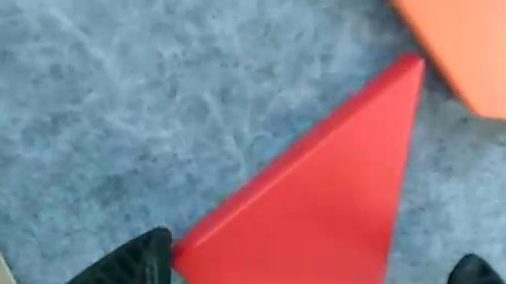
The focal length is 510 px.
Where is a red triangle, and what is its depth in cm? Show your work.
Location: (289, 256)
Endpoints: (222, 205), (391, 237)
Apparent size = sqrt((391 - 222)^2 + (237 - 205)^2) = 172 px
Actual size: about 3.8 cm
Depth = focal length * actual size / apparent size = 510 * 3.8 / 172 = 11.3 cm
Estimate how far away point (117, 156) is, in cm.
11.5
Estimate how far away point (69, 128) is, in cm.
11.3
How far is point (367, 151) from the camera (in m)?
0.104
